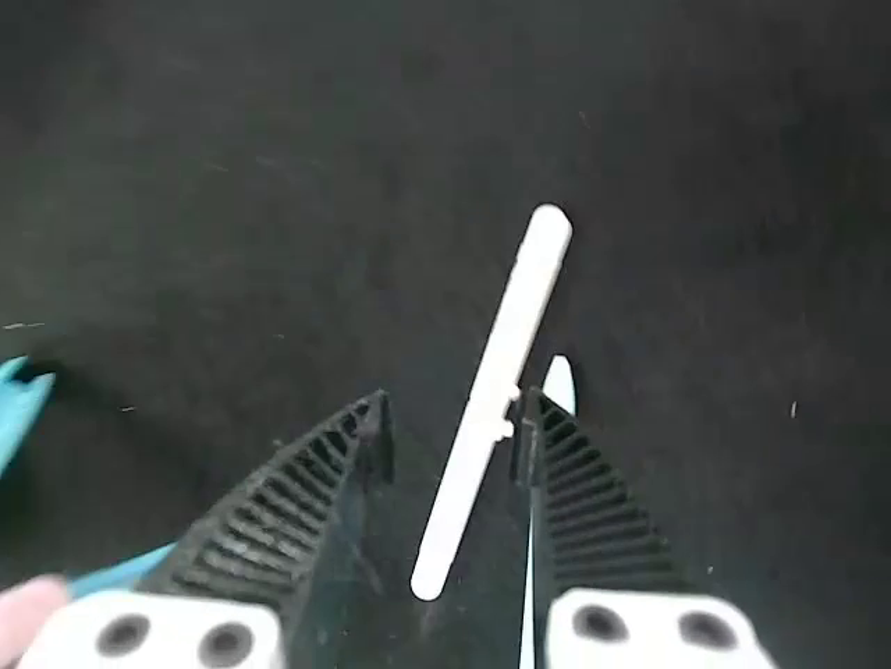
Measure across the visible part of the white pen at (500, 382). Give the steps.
True span: about 15.1 cm
Edge pixels: (428, 600), (559, 208)
Apparent span = sqrt((559 - 428)^2 + (600 - 208)^2) = 413 px
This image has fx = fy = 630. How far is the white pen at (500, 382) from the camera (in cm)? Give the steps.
Distance = focal length * true span / apparent span = 630 * 15.1 / 413 = 23.0 cm
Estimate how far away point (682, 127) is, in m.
0.215
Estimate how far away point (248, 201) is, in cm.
26.1
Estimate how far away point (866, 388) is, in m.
0.198
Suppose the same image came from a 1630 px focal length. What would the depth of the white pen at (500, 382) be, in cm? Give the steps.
Distance = focal length * true span / apparent span = 1630 * 15.1 / 413 = 59.6 cm
